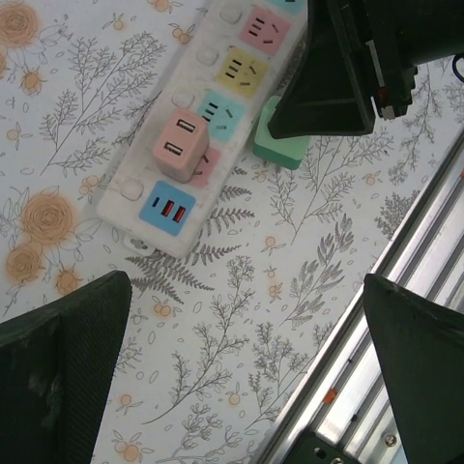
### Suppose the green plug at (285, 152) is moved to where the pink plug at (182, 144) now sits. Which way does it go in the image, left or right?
Left.

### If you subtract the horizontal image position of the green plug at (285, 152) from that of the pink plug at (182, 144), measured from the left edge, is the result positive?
No.

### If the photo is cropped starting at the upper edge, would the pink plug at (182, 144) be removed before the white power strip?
No.

